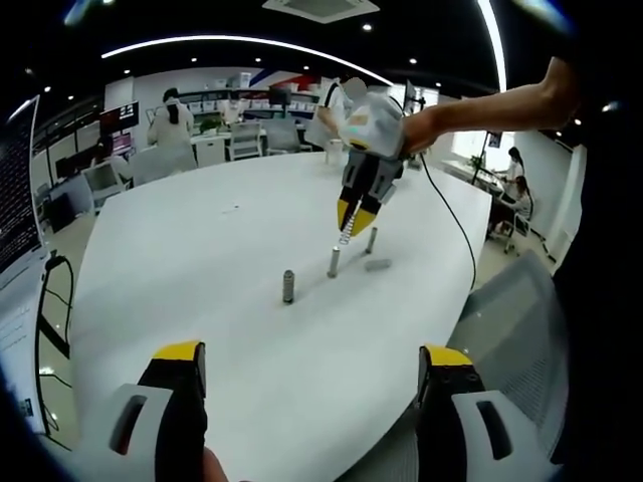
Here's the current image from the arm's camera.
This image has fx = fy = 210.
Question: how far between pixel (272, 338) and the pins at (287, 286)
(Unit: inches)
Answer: 3.0 in

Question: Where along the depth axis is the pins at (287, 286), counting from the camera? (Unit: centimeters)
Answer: 29.0 cm

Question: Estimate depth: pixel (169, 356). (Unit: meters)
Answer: 0.071 m

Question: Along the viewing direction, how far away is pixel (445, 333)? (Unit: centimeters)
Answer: 27.5 cm

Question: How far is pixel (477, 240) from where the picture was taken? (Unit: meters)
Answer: 0.560 m

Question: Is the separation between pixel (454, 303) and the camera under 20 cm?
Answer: no

